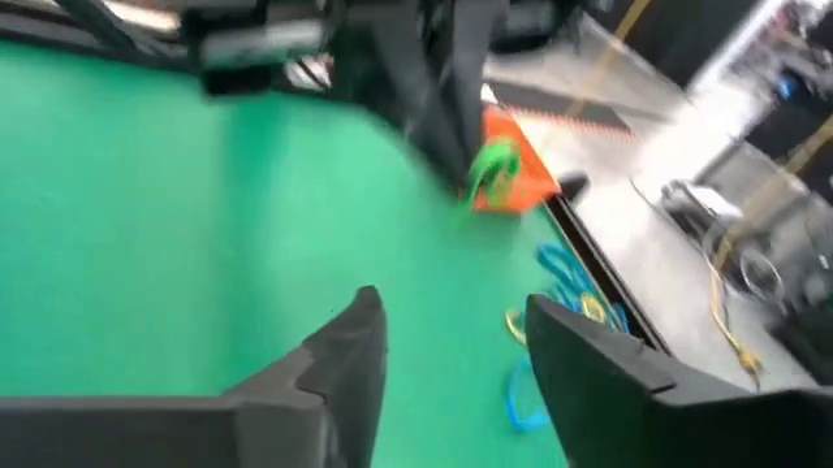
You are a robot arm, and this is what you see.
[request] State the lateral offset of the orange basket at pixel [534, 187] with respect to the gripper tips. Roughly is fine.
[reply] right 11 centimetres
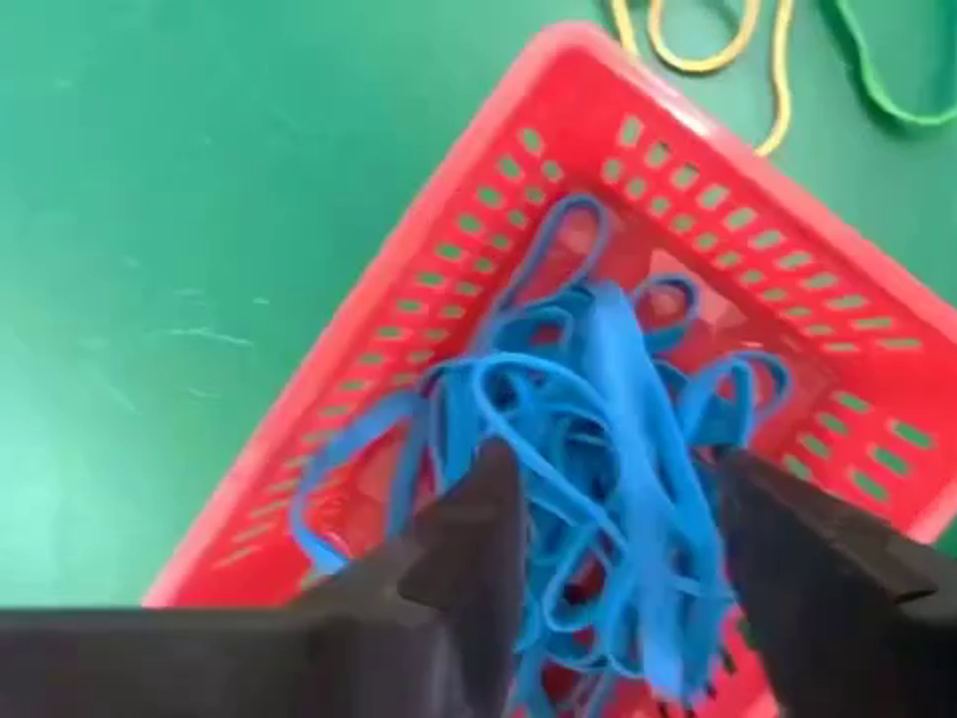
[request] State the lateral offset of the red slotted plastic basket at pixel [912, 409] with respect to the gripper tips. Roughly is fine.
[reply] right 6 centimetres
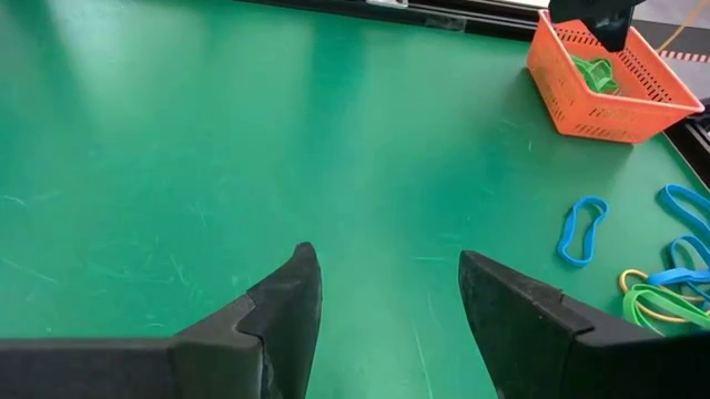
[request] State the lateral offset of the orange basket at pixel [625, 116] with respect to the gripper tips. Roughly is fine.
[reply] right 23 centimetres
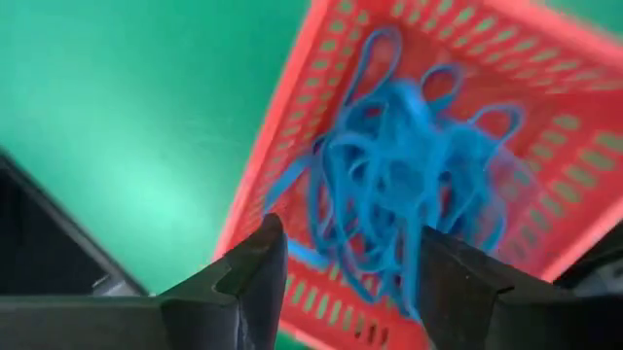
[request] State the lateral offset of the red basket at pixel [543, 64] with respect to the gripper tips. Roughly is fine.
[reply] right 6 centimetres
